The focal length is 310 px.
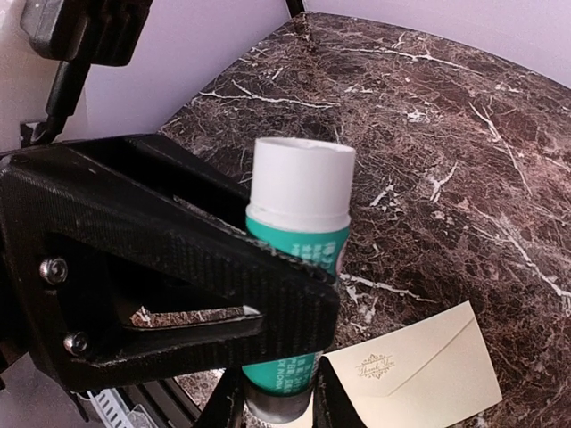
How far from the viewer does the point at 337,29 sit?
55.4 centimetres

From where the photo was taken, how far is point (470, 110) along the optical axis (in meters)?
0.36

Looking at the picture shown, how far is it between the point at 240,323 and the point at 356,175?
32.6cm

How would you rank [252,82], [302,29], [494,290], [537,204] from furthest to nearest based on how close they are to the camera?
[302,29] > [252,82] > [537,204] > [494,290]

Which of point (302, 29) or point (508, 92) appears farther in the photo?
point (302, 29)

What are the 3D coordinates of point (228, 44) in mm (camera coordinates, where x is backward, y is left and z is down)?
(-594, 106, -373)

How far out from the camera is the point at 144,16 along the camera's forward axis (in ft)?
0.26

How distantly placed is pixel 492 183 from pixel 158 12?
600 mm

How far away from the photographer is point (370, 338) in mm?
271

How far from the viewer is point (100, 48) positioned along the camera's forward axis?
68 millimetres

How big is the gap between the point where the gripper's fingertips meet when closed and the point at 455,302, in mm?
246

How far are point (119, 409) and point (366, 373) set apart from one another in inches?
11.63

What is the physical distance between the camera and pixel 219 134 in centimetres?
47.7

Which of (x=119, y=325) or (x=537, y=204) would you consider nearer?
(x=119, y=325)

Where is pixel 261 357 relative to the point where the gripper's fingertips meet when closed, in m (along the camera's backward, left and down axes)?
(0.030, 0.004, -0.020)

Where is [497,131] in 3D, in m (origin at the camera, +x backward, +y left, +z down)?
(-0.335, -0.303, -0.114)

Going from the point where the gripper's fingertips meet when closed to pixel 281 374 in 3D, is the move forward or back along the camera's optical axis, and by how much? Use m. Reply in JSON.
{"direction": "back", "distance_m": 0.022}

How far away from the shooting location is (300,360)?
7.1cm

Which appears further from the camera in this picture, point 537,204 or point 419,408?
point 537,204

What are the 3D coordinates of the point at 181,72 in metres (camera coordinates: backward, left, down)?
(-0.549, 0.191, -0.284)

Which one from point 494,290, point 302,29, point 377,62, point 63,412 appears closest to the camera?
point 494,290

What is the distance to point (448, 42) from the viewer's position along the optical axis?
0.45 metres

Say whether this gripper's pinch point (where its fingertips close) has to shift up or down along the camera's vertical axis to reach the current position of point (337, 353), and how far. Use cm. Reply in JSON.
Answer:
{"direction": "down", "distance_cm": 8.2}

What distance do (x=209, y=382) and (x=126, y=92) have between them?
49.5cm

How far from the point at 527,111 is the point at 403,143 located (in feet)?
0.73

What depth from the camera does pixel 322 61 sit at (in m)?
0.51

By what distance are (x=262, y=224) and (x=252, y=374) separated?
4.3cm
